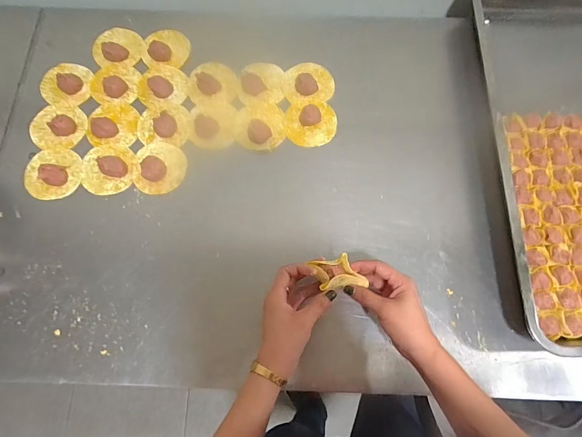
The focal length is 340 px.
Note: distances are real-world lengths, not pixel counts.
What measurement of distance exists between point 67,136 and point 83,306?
10.35 inches

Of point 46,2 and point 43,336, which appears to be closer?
point 43,336

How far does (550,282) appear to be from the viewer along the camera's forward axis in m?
0.437

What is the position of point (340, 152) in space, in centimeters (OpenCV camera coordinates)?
(7.6, -10.1, 52.6)

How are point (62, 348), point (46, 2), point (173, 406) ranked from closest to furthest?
point (62, 348) → point (46, 2) → point (173, 406)

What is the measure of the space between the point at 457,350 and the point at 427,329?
105mm

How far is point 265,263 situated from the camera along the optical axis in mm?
482

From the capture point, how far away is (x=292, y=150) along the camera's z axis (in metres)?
0.528

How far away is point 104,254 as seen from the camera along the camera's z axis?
19.04 inches

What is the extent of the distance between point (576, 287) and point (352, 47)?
0.505m

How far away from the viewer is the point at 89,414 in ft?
3.594

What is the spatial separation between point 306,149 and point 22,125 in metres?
0.459

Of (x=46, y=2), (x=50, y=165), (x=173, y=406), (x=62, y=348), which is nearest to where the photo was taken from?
(x=62, y=348)

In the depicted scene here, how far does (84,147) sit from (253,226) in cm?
29.7

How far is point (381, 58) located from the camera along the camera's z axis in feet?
1.981

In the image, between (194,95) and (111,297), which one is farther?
(194,95)

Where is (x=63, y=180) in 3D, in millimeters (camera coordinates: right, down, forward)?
(-337, -56, 506)

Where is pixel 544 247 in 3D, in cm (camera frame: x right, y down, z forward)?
(33.8, 3.8, 45.3)

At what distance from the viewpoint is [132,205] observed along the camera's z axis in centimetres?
50.2

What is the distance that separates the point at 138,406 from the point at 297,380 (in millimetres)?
935

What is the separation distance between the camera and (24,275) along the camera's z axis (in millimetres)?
469

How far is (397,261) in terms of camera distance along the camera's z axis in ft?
1.578
